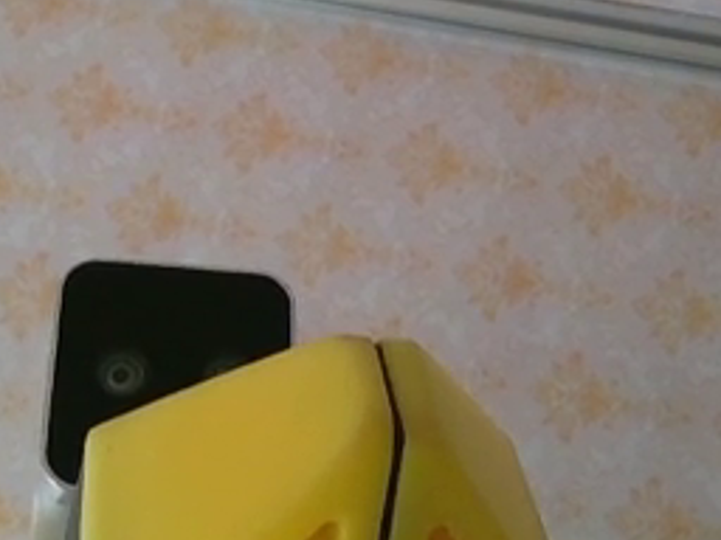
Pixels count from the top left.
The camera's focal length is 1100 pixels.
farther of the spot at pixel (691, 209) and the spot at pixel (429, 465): The spot at pixel (691, 209)
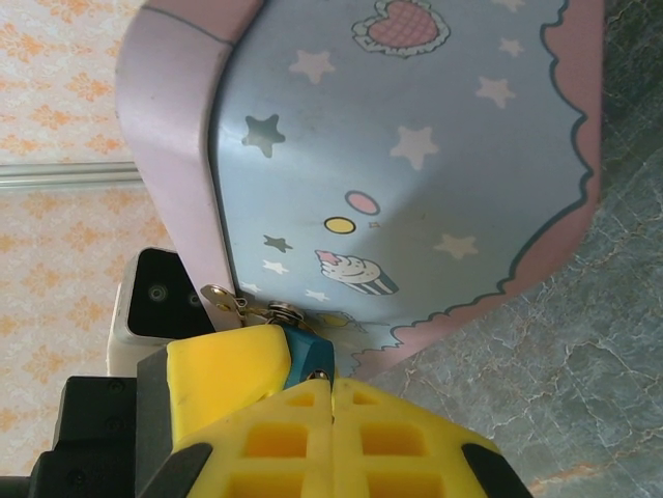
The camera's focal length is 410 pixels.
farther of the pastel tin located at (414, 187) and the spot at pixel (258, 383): The spot at pixel (258, 383)
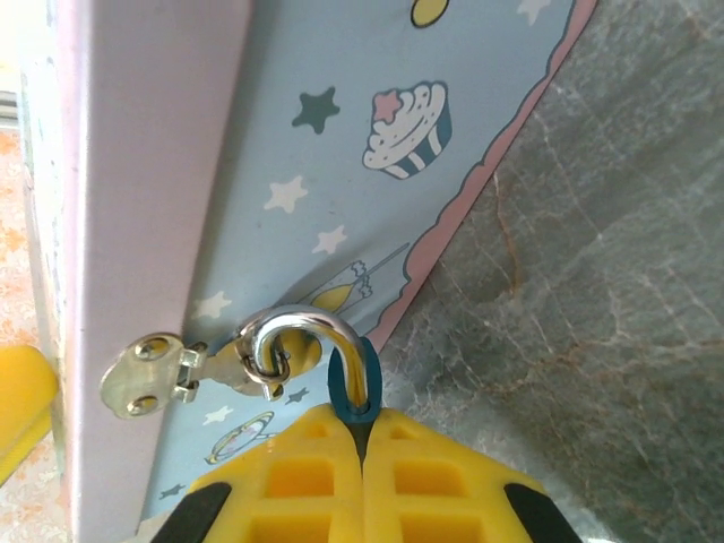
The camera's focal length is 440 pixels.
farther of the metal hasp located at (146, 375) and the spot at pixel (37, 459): The spot at pixel (37, 459)
